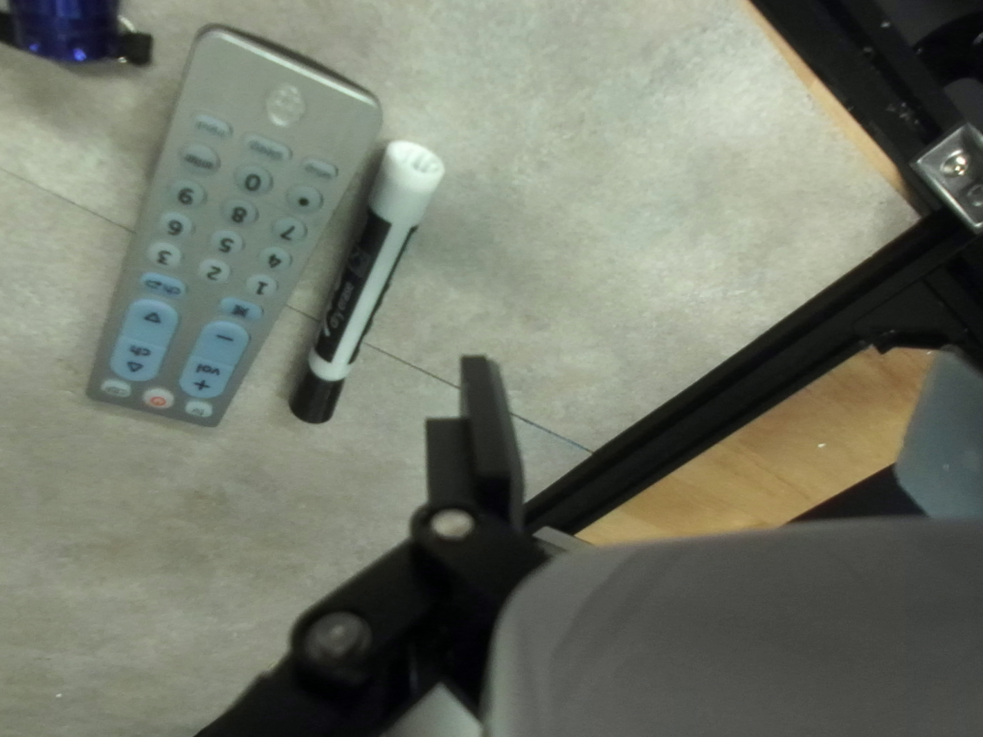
> Measure the straight-line distance from the marker seen at x=411, y=169 to the remote seen at x=273, y=125.
1.7 inches
> Determine whether the remote seen at x=273, y=125 is narrower than 1 inch.
no
